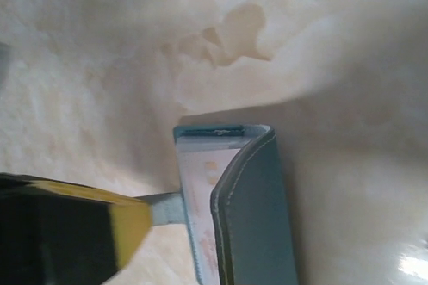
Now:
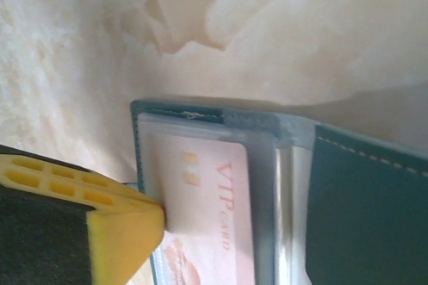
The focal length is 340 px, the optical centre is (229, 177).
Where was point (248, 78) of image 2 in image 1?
[290, 79]
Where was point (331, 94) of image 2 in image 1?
[352, 83]
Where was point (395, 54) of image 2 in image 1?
[393, 54]
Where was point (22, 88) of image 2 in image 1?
[62, 108]
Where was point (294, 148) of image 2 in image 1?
moved
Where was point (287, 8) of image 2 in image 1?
[319, 30]
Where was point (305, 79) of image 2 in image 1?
[333, 75]
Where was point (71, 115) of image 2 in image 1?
[117, 126]
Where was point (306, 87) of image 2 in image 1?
[334, 80]
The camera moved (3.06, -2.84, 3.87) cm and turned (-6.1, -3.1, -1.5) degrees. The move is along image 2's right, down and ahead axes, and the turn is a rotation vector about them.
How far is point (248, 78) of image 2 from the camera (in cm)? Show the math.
Same point in image 1: (290, 79)
Lens distortion: small
Without the rotation = (290, 79) rotated by (6.1, 3.1, 1.5) degrees = (315, 39)
Parallax in x = 315 - 248 = 67 px
Pixels from centre = 315 - 229 = 86 px
Depth = (focal length * move right - pixels from centre * move ahead) / parallax = (340 * 3.06 - 86 * 3.87) / 67 = (1040.4 - 332.82) / 67 = 707.58 / 67 = 10.6 cm
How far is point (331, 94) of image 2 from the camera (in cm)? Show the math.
Same point in image 1: (352, 83)
Lens distortion: small
Without the rotation = (352, 83) rotated by (6.1, 3.1, 1.5) degrees = (381, 44)
Parallax in x = 381 - 331 = 50 px
Pixels from centre = 381 - 229 = 152 px
Depth = (focal length * move right - pixels from centre * move ahead) / parallax = (340 * 3.06 - 152 * 3.87) / 50 = (1040.4 - 588.24) / 50 = 452.16 / 50 = 9.0 cm
